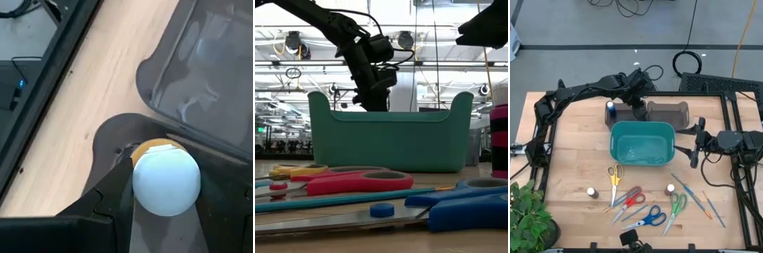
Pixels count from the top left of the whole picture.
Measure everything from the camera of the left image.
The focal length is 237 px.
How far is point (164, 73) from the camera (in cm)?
22.4
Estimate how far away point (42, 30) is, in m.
1.14
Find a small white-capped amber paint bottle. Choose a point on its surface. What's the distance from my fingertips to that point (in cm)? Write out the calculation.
Where the fingertips would meet: at (161, 165), depth ≈ 11.0 cm
Small white-capped amber paint bottle: at (167, 178), depth ≈ 8.9 cm
Forward = object depth - fingertip depth = 8.9 - 11.0 = -2.1 cm
Right of the fingertips ≈ 0.0 cm
Down from the fingertips ≈ 0.1 cm
Straight-line distance = sqrt(forward^2 + right^2 + down^2) = sqrt((-2.1)^2 + 0.0^2 + 0.1^2) = 2.1 cm
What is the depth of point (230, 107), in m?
0.22
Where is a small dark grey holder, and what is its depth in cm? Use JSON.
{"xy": [115, 136], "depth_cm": 14.6}
